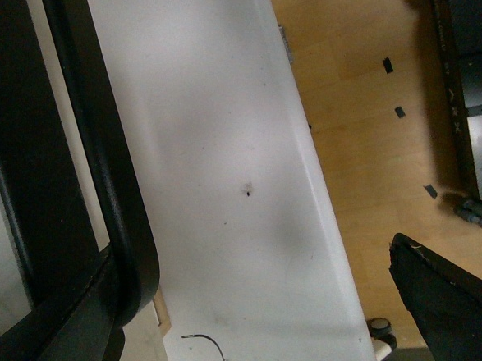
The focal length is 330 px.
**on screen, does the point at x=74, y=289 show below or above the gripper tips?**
below

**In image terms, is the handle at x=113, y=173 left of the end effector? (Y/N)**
Y

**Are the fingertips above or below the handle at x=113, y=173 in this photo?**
below

